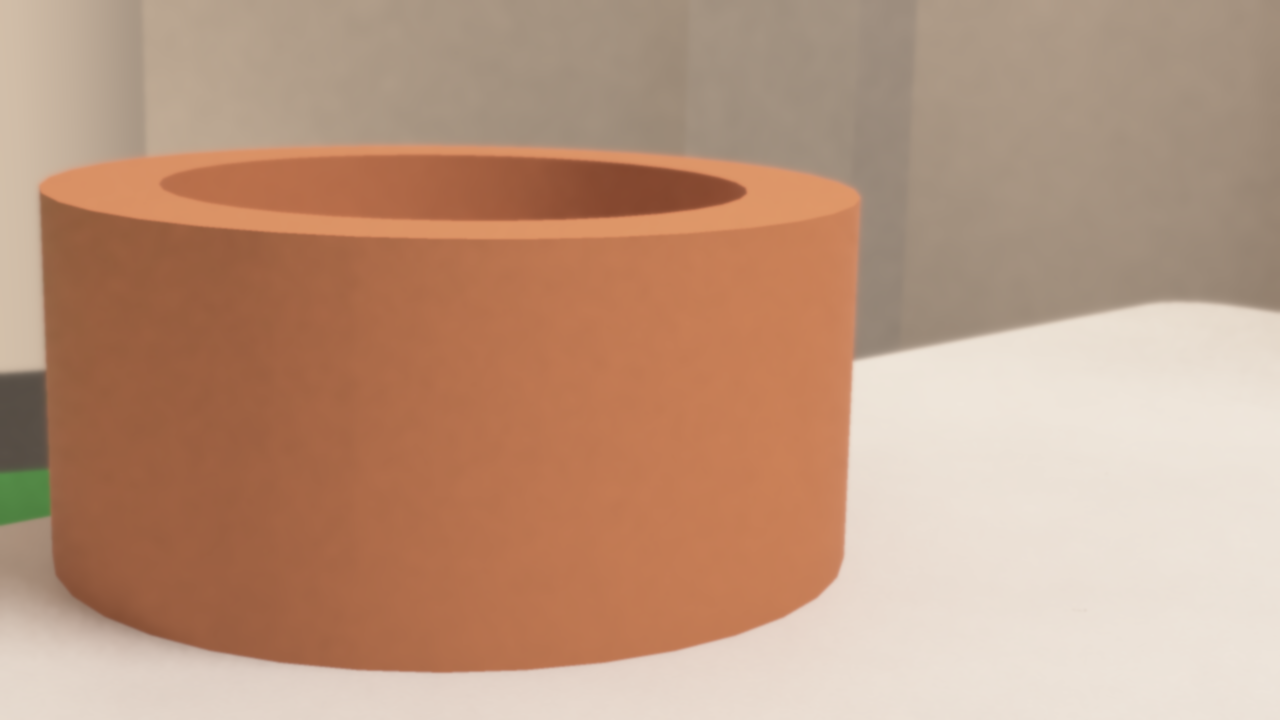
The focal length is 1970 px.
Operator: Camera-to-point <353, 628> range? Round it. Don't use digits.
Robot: Twenty-two centimetres.
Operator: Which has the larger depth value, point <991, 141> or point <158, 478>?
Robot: Point <991, 141>.
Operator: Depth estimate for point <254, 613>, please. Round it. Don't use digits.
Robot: Twenty-two centimetres.
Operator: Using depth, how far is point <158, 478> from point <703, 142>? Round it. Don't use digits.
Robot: Three hundred fifteen centimetres.
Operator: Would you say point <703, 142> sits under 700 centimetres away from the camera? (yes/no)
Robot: Yes.
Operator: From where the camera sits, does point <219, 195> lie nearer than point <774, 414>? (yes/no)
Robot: No.
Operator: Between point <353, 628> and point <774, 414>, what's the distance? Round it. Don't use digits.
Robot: Five centimetres.
